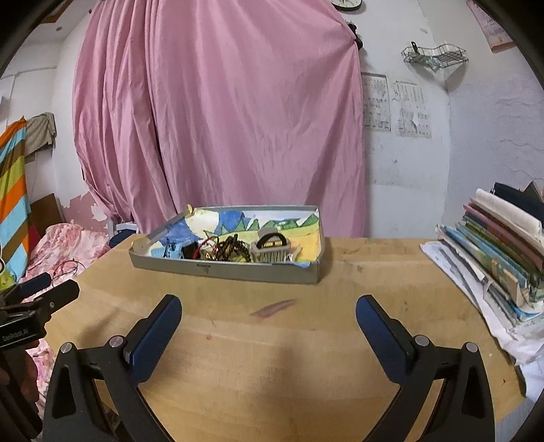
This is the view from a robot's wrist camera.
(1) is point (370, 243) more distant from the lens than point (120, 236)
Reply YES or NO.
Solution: NO
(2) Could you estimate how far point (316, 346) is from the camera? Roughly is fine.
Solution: 8 inches
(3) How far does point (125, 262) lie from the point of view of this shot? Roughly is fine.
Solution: 15 inches
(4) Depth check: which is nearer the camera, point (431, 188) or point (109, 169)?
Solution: point (431, 188)
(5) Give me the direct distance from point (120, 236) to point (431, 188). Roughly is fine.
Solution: 65 inches
